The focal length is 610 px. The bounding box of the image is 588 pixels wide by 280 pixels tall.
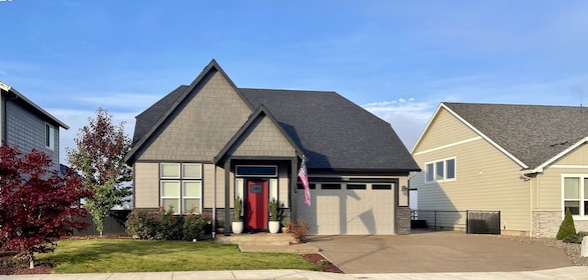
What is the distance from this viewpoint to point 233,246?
73.2 ft

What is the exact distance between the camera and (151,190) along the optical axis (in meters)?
25.7

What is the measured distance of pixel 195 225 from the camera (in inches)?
959

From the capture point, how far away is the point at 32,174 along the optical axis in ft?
58.3

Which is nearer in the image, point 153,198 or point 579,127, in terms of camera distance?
point 153,198

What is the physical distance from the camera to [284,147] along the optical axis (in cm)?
2509

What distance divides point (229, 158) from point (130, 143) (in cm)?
615

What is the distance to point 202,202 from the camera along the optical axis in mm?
26026

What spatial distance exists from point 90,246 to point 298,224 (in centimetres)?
801

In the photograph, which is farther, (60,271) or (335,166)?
(335,166)

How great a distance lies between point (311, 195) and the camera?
92.1 ft

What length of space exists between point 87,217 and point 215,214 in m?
5.53

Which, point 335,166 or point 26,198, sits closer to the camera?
point 26,198

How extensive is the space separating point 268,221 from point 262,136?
3.69m

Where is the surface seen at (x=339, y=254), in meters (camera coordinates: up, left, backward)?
(-4.00, -1.57, -21.28)

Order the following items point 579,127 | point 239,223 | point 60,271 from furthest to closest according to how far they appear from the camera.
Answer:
1. point 579,127
2. point 239,223
3. point 60,271

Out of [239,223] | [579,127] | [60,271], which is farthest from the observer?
[579,127]

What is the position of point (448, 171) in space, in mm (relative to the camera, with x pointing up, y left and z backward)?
(-1865, -9117, -36083)

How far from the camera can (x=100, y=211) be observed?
2569 cm

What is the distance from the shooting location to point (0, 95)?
25111 mm

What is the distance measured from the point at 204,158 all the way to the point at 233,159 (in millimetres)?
1771

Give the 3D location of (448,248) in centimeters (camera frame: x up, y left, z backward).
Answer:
(-418, -593, -2347)

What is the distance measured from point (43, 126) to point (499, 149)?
77.0 ft
